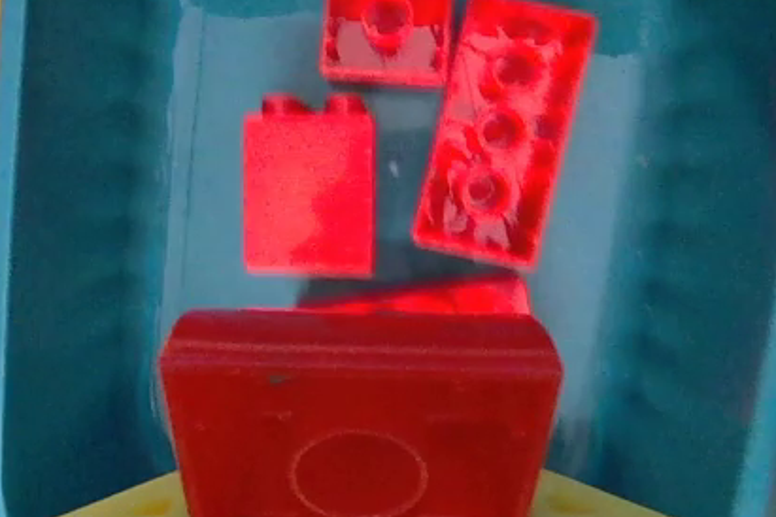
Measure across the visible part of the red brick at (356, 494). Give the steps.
Actual span ≈ 3.2 cm
Opposite edges: (185, 494), (535, 494)
Span in the image = 535 − 185 = 350 px
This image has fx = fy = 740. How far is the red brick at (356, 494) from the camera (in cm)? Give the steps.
Depth = focal length × actual span / span in the image = 740 × 3.2 / 350 = 6.8 cm
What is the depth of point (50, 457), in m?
0.172
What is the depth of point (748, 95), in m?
0.164
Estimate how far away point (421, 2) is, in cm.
18.4
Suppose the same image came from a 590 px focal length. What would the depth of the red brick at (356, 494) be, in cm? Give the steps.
Depth = focal length × actual span / span in the image = 590 × 3.2 / 350 = 5.4 cm
